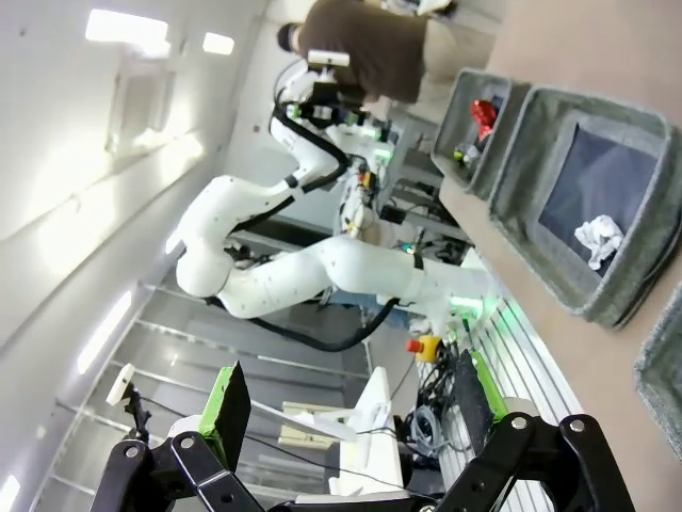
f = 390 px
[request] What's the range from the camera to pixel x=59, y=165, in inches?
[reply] 69.9 inches
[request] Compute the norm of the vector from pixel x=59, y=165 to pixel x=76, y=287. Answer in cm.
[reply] 94.6 centimeters
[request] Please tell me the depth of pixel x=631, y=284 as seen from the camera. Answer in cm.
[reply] 30.3 centimeters
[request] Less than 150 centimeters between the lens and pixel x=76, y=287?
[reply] nope
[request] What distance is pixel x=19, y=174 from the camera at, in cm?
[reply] 144.2 centimeters
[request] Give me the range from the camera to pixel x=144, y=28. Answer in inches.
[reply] 85.6 inches
